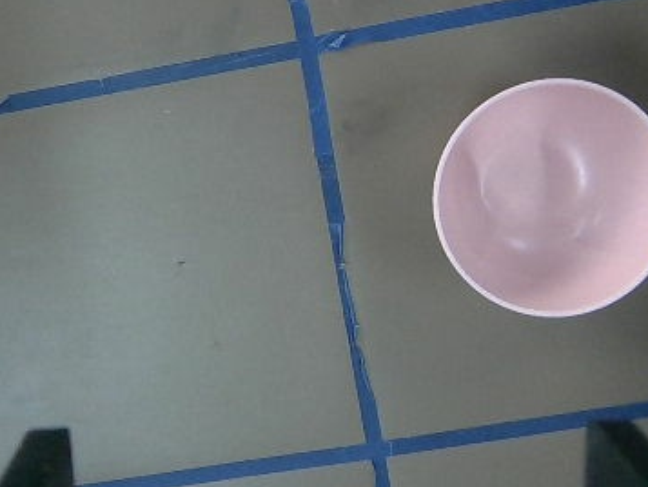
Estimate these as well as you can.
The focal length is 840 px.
How far are the tips of the gripper jaws from the bowl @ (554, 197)? 33.0 cm.
